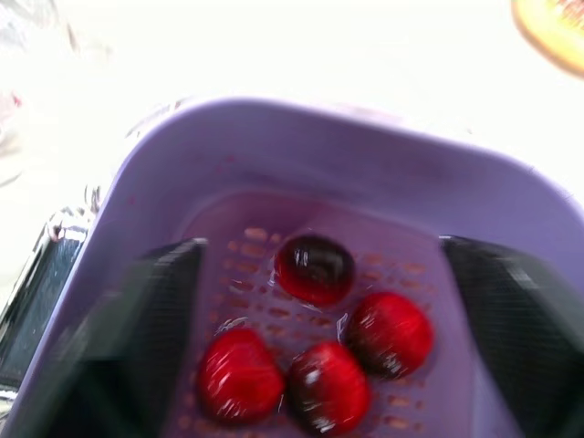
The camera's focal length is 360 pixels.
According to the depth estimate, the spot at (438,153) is 4 inches from the camera.
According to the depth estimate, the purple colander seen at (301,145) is 5 inches from the camera.
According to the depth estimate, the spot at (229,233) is 6 inches from the camera.
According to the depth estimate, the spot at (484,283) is 3 inches from the camera.
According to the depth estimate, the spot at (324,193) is 6 inches from the camera.
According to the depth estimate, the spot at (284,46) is 8 inches from the camera.
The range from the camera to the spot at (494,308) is 3 inches.
